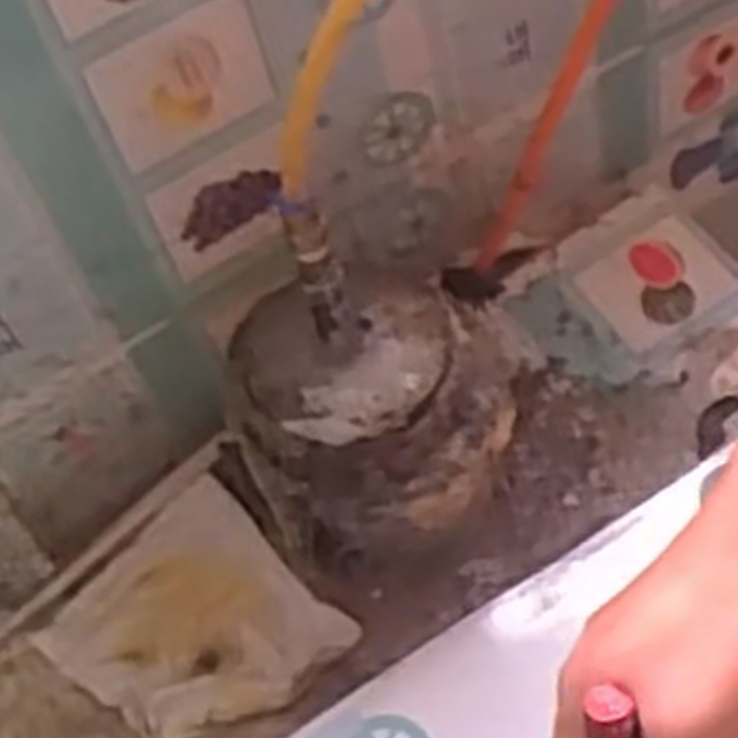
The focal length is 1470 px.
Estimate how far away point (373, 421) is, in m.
0.573
